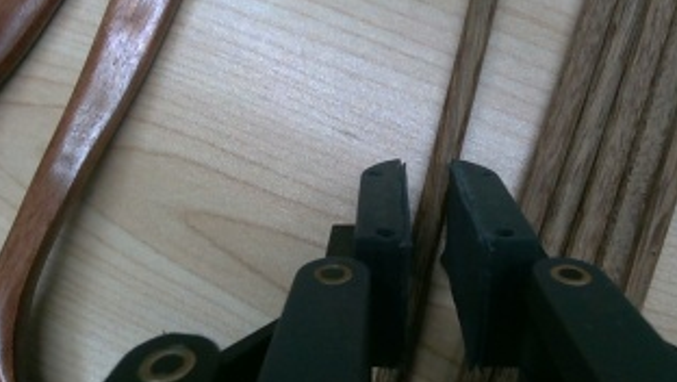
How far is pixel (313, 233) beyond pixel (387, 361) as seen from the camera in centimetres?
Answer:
approx. 3.8 cm
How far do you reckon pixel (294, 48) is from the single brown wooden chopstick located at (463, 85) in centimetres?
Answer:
approx. 4.3 cm
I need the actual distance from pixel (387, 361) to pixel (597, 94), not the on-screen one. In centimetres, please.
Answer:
approx. 7.9 cm
